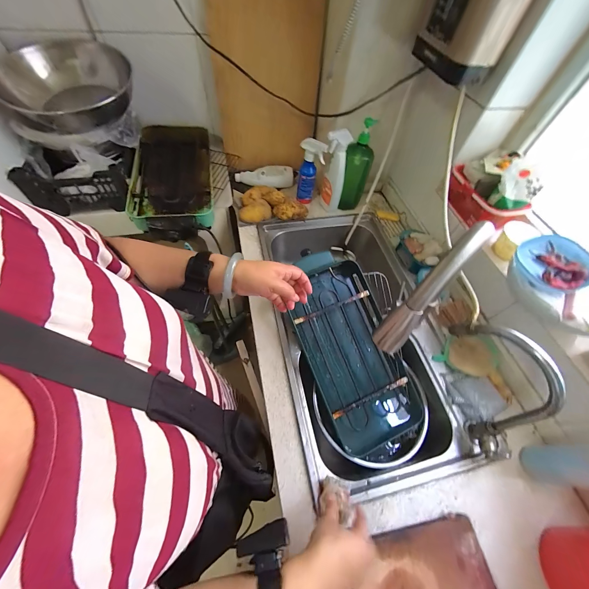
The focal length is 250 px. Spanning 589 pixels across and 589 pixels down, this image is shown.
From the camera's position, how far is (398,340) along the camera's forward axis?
0.421 metres

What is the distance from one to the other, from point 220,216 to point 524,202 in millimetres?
828

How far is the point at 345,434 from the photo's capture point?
2.004 feet

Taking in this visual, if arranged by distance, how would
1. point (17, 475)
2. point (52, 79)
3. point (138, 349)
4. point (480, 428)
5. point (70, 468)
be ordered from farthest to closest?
1. point (52, 79)
2. point (480, 428)
3. point (138, 349)
4. point (70, 468)
5. point (17, 475)

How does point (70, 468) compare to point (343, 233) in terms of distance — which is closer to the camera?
point (70, 468)

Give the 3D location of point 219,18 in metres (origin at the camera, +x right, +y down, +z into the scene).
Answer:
(-0.229, -0.844, 0.774)

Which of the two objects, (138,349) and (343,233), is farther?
(343,233)

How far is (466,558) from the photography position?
0.428 meters

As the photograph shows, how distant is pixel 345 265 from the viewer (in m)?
0.667

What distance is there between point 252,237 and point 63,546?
75.7cm

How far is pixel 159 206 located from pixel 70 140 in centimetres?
24.9

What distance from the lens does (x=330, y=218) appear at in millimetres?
915

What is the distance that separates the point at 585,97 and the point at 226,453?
1.045 m

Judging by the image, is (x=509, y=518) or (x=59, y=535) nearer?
(x=59, y=535)

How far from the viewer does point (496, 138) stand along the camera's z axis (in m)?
0.674

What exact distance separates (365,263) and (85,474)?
0.892m

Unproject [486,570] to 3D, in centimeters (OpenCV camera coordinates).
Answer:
(32.3, 46.4, 42.5)

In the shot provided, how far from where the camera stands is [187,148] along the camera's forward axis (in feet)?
2.928

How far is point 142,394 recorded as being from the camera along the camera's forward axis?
10.28 inches

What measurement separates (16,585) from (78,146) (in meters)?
0.834

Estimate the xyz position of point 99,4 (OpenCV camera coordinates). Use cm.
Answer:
(-57.3, -85.2, 74.3)

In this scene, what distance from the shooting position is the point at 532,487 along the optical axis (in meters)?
0.560

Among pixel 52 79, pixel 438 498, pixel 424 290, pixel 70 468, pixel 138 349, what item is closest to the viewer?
pixel 70 468
